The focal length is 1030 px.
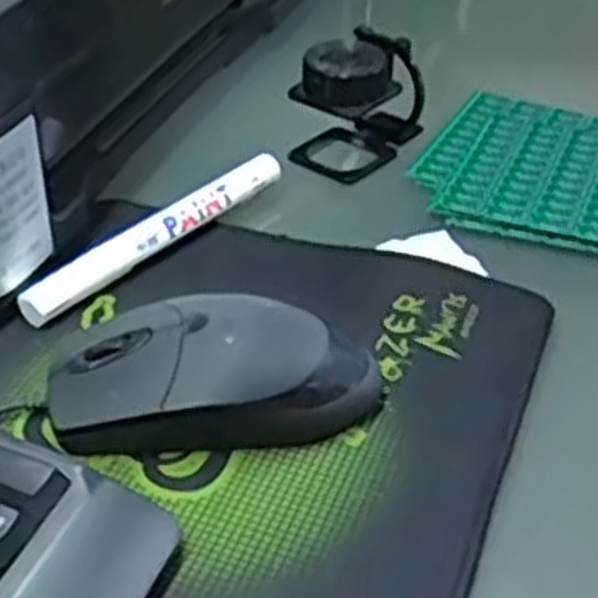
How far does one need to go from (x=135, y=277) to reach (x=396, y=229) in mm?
116

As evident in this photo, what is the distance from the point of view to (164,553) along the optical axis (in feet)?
0.970

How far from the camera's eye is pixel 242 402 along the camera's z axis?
1.081 ft

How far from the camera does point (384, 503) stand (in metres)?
0.327

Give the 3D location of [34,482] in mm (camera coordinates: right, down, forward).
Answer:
(-76, 52, 290)

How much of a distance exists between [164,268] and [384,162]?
134 mm

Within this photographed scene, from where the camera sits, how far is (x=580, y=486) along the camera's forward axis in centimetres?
33.7

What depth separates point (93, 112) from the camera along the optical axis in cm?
50.3

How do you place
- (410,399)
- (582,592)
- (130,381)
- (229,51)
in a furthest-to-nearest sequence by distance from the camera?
(229,51) → (410,399) → (130,381) → (582,592)

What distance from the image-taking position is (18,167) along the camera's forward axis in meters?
0.376

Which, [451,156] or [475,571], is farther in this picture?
[451,156]

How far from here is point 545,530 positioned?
318 millimetres

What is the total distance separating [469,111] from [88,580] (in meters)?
0.340

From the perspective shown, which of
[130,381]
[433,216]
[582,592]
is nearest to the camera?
[582,592]

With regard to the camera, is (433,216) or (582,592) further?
(433,216)

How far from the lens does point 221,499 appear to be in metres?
0.326

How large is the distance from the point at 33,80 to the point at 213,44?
20.0 cm

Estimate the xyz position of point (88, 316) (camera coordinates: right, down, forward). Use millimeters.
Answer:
(-83, 7, 403)

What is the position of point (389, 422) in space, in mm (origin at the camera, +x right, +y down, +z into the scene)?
(31, 43, 357)

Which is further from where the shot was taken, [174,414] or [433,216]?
[433,216]

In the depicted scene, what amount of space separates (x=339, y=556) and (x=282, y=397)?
0.055m

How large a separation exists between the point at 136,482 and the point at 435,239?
17.9 cm

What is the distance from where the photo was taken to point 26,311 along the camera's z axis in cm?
39.3
